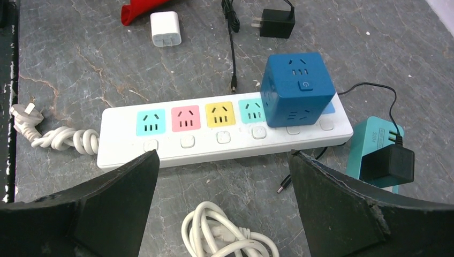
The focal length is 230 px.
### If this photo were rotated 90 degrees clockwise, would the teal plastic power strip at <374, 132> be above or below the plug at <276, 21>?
below

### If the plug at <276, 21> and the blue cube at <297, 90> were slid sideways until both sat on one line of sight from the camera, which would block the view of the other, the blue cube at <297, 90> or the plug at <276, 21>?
the blue cube

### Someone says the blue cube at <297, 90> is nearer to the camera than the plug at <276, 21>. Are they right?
yes

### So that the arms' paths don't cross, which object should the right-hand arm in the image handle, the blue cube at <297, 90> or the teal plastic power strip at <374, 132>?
the teal plastic power strip

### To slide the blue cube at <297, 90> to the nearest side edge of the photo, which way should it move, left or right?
right

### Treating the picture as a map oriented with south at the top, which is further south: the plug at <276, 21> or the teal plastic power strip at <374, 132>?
the plug

